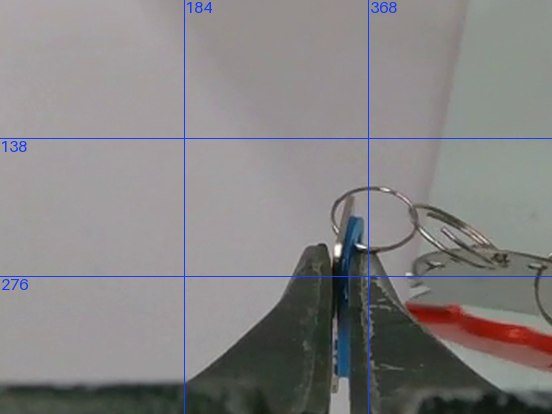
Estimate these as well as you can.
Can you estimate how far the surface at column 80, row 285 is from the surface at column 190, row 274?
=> 10.3 cm
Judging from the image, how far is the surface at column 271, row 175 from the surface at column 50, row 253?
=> 22.4 cm
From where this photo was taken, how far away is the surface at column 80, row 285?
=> 67.6 cm
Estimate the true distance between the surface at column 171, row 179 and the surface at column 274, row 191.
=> 10.6 cm
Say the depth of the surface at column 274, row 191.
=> 71.9 cm
